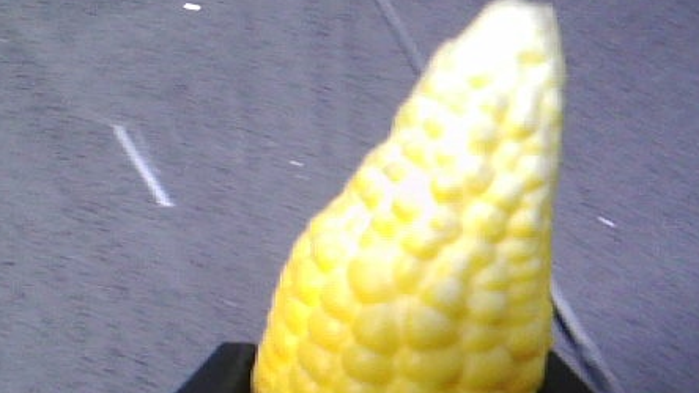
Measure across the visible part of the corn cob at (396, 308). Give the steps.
True size ≈ 3.6 cm
Edge pixels: (280, 281), (548, 345)
Size in pixels = √((548 - 280)² + (345 - 281)²) = 276 px
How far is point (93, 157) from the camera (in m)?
0.513
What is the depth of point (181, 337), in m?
0.448
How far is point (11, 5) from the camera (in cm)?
59.1
